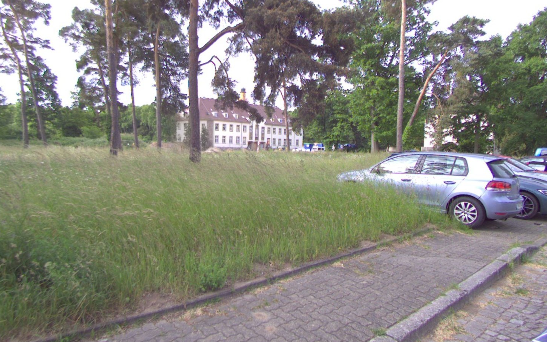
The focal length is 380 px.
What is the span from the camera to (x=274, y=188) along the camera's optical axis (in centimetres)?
582

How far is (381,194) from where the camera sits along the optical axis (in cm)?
619

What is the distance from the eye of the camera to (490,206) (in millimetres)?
7555

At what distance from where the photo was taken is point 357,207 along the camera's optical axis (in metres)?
6.36

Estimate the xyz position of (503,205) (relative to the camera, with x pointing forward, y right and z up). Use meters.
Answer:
(7.51, 4.31, -0.61)

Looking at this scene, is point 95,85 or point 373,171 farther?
point 95,85

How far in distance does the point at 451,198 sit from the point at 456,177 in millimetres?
429

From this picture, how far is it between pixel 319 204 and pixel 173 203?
210 centimetres

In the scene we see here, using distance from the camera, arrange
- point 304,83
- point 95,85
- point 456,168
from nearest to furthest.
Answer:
1. point 456,168
2. point 304,83
3. point 95,85

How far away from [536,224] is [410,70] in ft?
164

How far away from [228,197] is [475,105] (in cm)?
6336

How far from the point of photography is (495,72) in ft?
213

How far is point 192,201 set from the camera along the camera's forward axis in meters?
4.64

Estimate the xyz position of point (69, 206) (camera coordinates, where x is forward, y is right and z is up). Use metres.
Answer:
(3.86, -2.18, -0.36)

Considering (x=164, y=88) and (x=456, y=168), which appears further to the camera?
(x=164, y=88)

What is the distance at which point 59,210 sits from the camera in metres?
3.64

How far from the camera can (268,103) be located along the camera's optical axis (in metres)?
65.9

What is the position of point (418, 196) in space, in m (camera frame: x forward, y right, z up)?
(7.67, 2.83, -0.47)

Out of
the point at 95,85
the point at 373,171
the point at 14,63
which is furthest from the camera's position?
the point at 95,85

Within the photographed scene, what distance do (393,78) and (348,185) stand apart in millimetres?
51131

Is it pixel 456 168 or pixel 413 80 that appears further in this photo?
pixel 413 80

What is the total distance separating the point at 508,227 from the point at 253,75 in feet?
35.2

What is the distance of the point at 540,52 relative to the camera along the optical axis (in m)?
73.0
